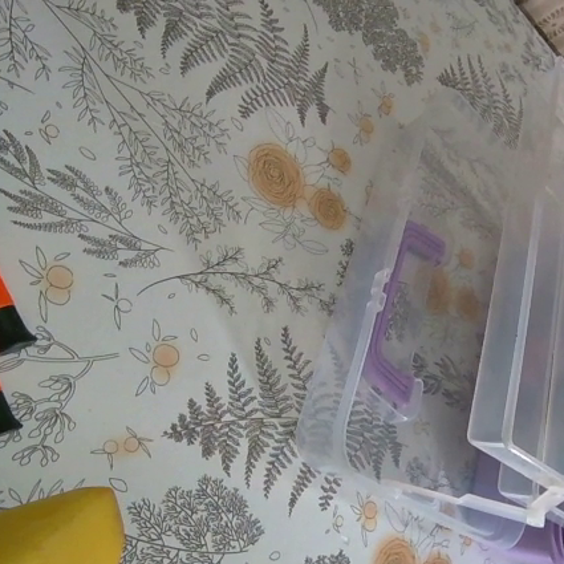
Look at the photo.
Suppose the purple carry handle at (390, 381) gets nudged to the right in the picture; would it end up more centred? No.
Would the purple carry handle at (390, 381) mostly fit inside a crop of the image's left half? No.
